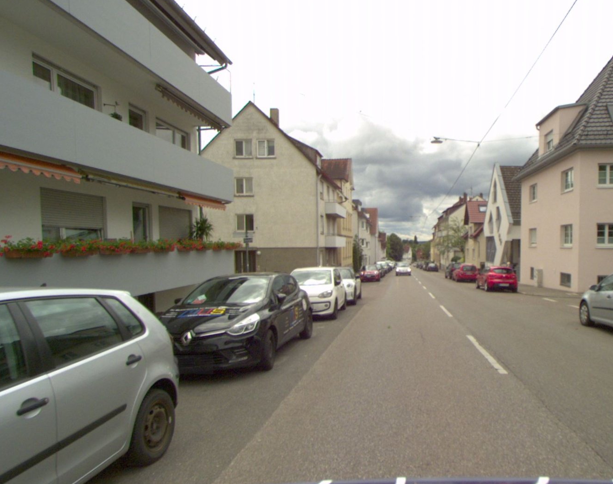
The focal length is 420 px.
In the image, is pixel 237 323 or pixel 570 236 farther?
pixel 570 236

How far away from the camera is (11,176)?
966 cm

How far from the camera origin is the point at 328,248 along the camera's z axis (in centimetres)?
3480

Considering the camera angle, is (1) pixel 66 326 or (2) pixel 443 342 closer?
(1) pixel 66 326

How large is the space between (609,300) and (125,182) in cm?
1092

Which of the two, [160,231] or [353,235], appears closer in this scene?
[160,231]

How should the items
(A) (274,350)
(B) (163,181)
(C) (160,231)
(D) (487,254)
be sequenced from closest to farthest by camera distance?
1. (A) (274,350)
2. (B) (163,181)
3. (C) (160,231)
4. (D) (487,254)

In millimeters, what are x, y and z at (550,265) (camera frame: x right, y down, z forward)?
(14182, 1290, 22056)

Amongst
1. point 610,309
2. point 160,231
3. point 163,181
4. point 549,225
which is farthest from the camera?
point 549,225

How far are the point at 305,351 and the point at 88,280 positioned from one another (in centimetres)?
445

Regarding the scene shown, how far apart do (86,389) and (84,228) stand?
936 cm

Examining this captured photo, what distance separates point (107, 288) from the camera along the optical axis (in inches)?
388

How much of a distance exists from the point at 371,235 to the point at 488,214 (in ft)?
120

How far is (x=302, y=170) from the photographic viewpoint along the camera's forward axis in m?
31.3

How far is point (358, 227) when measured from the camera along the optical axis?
61778mm

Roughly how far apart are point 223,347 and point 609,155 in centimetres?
2026

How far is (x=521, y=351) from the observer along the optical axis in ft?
22.8

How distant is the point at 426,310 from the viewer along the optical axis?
44.6ft

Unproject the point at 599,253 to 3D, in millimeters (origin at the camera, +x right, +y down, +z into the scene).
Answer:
(14120, 475, 17803)

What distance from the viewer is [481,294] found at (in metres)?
19.9

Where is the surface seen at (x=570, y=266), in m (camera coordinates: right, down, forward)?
(13.50, 1.18, 19.15)

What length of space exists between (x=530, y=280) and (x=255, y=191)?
66.5ft

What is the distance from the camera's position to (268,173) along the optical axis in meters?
31.9
